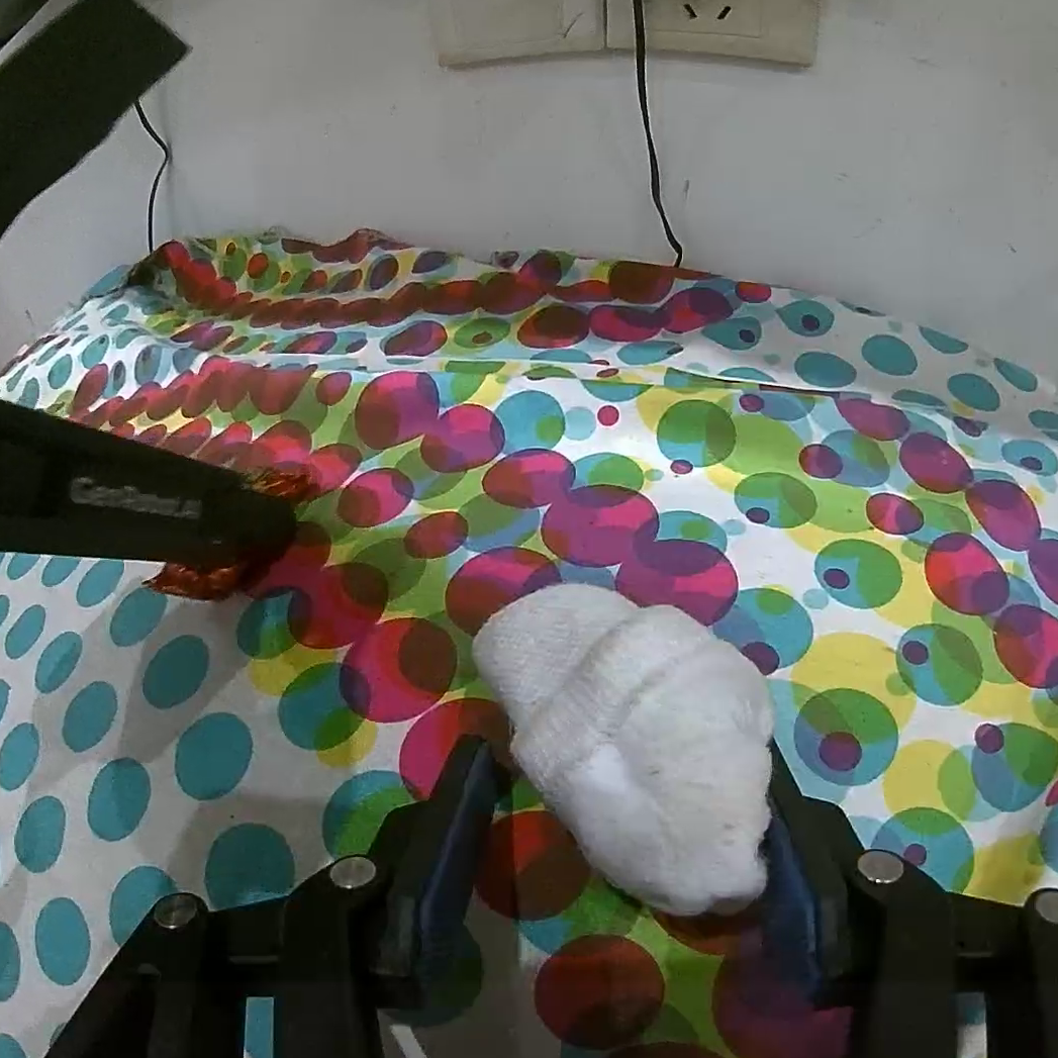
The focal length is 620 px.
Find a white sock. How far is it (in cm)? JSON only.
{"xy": [640, 720], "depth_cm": 9.8}
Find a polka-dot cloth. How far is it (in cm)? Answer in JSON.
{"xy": [960, 566], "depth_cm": 15.9}
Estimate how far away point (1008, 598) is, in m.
0.151
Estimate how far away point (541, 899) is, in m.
0.111
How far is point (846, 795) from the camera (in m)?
0.121
